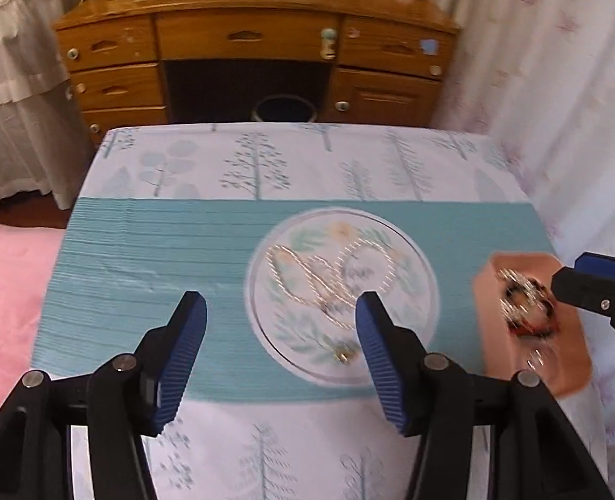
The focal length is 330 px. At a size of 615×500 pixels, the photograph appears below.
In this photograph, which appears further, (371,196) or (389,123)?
(389,123)

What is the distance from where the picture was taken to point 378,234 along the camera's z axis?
15.27 inches

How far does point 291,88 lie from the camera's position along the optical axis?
88.9 centimetres

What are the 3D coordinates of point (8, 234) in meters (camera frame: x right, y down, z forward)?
(-0.592, -0.006, 0.460)

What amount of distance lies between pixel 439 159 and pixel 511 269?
20.9 cm

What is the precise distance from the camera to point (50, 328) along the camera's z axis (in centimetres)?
27.4

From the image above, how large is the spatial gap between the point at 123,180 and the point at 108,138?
11.0 cm

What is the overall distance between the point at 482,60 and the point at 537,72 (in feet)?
0.74

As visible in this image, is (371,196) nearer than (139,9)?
Yes

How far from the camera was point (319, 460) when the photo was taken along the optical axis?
252mm

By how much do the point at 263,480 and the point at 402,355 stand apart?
23.7 cm

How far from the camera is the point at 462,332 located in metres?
0.33

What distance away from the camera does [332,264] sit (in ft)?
1.18

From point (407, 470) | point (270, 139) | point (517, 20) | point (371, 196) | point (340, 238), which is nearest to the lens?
point (407, 470)

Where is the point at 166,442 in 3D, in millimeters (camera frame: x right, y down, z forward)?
(-120, 179, 243)

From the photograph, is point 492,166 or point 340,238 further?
point 492,166

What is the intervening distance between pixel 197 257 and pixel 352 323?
0.18 meters

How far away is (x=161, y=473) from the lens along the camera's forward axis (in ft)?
0.74

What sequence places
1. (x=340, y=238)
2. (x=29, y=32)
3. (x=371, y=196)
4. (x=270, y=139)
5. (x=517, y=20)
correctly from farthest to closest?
(x=29, y=32) > (x=517, y=20) > (x=270, y=139) > (x=371, y=196) > (x=340, y=238)

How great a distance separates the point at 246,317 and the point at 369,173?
9.98 inches

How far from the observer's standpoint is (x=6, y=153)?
839 millimetres

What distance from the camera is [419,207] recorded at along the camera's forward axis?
16.42 inches

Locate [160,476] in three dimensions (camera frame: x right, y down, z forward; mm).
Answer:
(-123, 208, 224)
